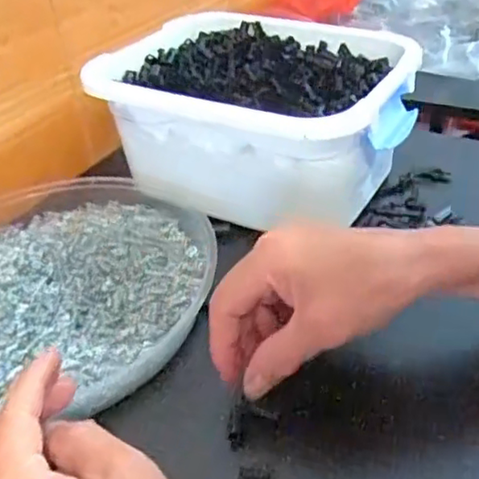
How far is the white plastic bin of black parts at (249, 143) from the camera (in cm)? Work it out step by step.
Endpoints: (80, 81), (415, 122)
Actual span ~ 29.3 cm
Span in the image = sqrt((415 - 80)**2 + (122 - 81)**2) = 337 px
Focal length ~ 620 px
Depth = focal length * actual span / span in the image = 620 * 29.3 / 337 = 53.9 cm
